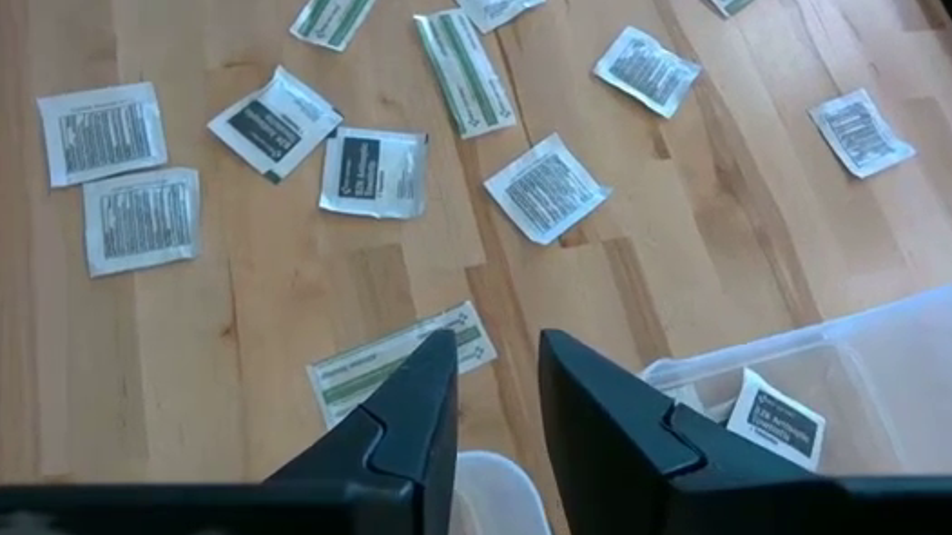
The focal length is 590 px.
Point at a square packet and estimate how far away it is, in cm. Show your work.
Pixel: (374, 158)
Edges: (323, 169), (426, 179)
Apparent size = √((426 - 323)² + (179 - 169)²) = 103 px
Actual size ≈ 5.6 cm
Distance = focal length · actual size / apparent size = 590 · 5.6 / 103 = 32.1 cm
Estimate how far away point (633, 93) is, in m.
0.370
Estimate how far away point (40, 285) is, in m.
0.281
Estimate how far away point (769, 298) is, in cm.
34.0
